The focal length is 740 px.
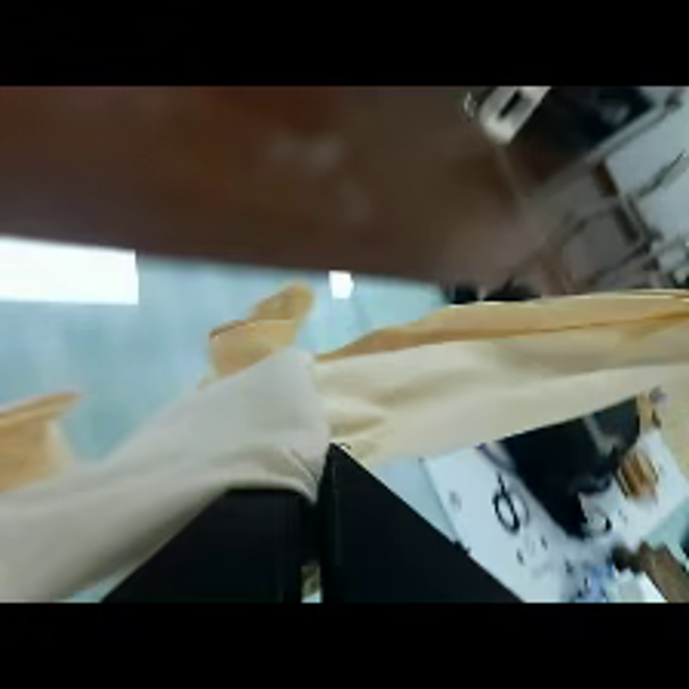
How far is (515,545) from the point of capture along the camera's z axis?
1.011 meters

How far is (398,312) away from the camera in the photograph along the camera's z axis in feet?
3.743

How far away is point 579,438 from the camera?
3.683 ft

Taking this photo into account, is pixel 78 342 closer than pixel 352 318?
Yes

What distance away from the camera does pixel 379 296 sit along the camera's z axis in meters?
1.121

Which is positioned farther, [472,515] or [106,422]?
[472,515]

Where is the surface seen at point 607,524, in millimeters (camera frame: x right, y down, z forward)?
(463, 272, 1195)

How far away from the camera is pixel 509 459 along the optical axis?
3.678 feet

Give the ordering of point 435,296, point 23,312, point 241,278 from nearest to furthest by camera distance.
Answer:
point 23,312, point 241,278, point 435,296

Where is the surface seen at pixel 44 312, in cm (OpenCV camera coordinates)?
(-24.5, -3.9, 65.6)

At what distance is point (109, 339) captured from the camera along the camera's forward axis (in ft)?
2.297

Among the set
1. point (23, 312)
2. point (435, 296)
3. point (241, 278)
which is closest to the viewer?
point (23, 312)

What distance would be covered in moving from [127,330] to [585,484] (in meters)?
0.772

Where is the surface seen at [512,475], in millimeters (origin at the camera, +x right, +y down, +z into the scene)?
(285, 178, 1104)

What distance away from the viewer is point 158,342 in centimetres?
74.6

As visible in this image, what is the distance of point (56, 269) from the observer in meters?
0.701

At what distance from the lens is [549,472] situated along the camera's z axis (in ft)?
3.773

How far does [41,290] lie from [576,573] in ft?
2.770

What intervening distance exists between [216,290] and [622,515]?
2.831 feet

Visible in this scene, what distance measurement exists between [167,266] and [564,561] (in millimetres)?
712

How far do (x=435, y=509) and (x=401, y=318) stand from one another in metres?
0.332

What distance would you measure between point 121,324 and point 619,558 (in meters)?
0.898

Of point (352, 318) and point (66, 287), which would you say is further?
point (352, 318)
